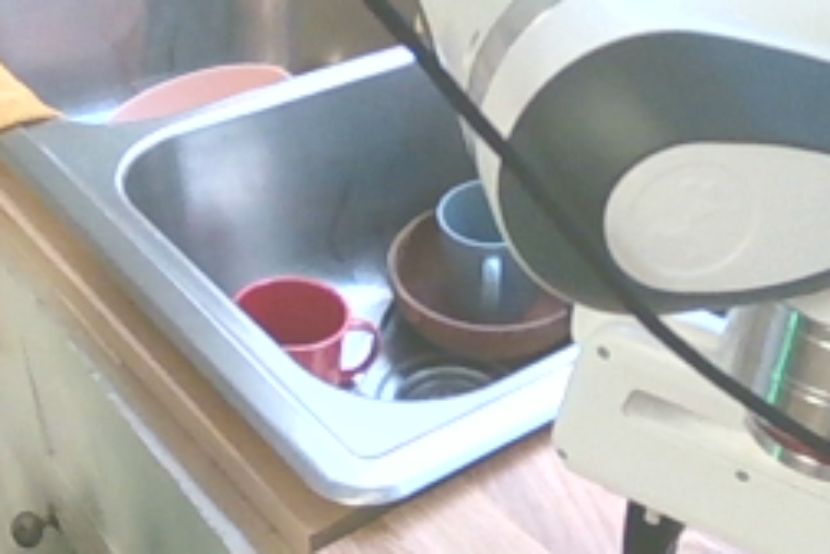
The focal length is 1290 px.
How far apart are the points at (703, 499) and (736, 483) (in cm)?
1.7
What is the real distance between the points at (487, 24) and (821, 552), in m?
0.224
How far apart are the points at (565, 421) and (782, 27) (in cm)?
21.1
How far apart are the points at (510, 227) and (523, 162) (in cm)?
2.1
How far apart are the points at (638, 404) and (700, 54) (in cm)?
18.8
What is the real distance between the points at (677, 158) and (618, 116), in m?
0.018
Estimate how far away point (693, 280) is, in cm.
34.2
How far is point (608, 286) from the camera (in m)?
0.343
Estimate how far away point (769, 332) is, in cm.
40.3
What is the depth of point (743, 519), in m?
0.471
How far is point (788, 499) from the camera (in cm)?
45.5
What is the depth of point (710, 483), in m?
0.472
